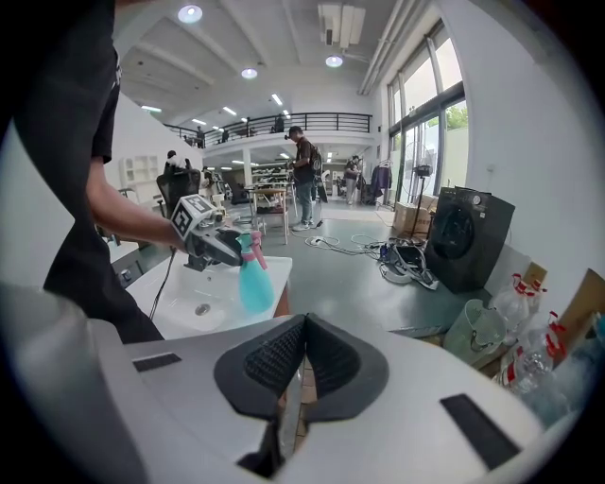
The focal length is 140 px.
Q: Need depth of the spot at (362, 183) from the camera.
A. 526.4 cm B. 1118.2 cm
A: A. 526.4 cm
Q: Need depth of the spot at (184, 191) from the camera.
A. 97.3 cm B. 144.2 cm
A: B. 144.2 cm
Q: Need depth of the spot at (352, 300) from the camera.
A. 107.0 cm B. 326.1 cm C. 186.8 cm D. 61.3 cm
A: A. 107.0 cm
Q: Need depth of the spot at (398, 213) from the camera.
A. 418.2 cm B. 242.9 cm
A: B. 242.9 cm
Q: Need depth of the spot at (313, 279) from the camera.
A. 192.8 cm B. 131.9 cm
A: B. 131.9 cm
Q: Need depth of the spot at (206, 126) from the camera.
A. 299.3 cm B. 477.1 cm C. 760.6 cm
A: B. 477.1 cm
